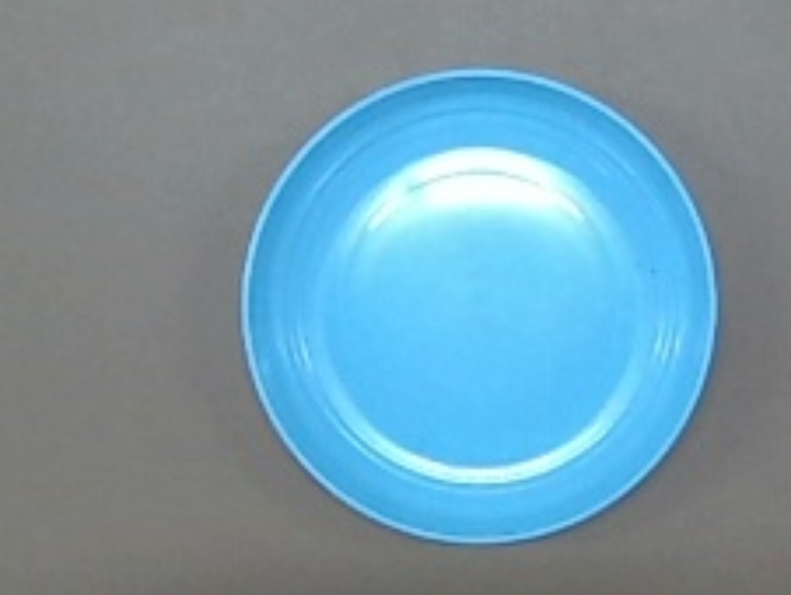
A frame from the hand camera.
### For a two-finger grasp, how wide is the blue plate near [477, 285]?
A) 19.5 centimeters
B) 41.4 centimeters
A) 19.5 centimeters

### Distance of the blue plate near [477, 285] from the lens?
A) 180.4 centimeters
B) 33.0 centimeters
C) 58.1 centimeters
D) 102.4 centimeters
C) 58.1 centimeters

